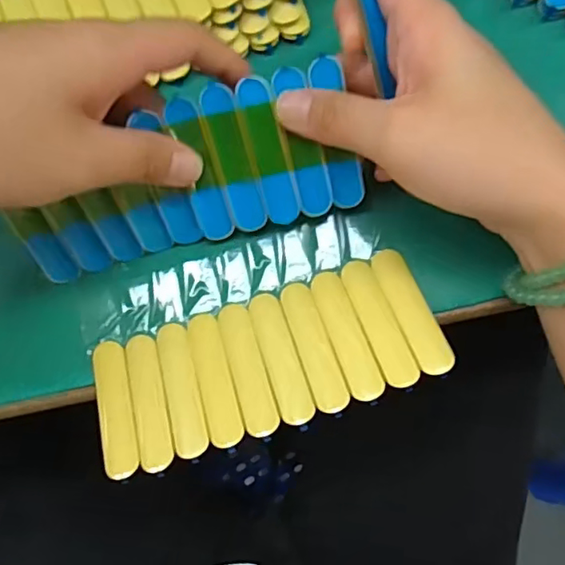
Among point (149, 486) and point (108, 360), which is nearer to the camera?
point (108, 360)

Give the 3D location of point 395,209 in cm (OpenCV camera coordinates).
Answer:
(5.2, -3.3, 27.0)

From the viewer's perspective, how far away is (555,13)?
0.282 metres

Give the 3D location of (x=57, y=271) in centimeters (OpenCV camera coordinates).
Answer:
(-10.4, -0.5, 26.7)

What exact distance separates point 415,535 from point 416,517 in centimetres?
1.2

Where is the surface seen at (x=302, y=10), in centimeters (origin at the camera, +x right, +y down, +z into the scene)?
(1.0, -12.9, 28.5)

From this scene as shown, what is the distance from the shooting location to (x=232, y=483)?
1.421 feet

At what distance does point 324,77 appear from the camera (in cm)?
25.0

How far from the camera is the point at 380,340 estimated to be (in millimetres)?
251

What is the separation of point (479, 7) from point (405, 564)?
0.351m

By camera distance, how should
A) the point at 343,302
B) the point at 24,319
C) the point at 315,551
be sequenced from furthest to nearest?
the point at 315,551 → the point at 24,319 → the point at 343,302

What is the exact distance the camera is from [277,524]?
0.421 metres

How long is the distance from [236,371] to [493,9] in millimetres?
214

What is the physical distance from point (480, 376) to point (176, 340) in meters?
0.241

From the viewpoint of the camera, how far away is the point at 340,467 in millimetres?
430

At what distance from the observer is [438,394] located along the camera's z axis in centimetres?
42.0

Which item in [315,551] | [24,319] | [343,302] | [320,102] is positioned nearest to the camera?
[320,102]

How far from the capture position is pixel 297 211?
0.859 feet

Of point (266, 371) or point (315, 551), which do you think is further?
point (315, 551)

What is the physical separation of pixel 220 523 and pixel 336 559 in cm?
8.9

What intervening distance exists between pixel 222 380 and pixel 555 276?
141 mm

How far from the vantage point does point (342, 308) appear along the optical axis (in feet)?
0.854

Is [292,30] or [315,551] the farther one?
[315,551]
